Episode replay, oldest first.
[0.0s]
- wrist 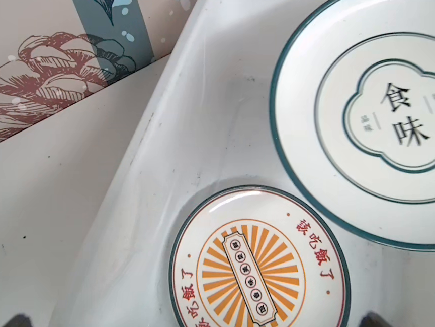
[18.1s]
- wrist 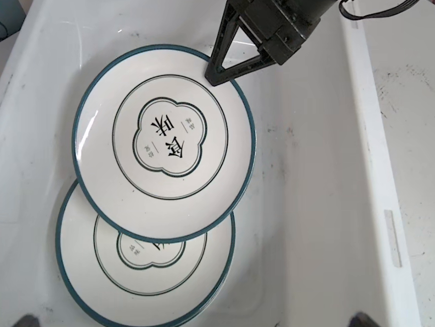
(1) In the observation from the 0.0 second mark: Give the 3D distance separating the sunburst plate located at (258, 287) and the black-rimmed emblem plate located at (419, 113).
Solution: 21.6 cm
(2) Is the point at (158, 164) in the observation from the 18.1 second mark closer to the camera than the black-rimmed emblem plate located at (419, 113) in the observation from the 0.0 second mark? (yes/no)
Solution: no
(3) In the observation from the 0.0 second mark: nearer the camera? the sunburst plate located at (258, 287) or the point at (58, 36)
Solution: the sunburst plate located at (258, 287)
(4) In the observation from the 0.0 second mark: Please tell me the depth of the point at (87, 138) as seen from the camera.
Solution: 46.5 cm
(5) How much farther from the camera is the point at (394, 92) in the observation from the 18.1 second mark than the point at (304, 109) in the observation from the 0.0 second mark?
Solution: 24.4 cm
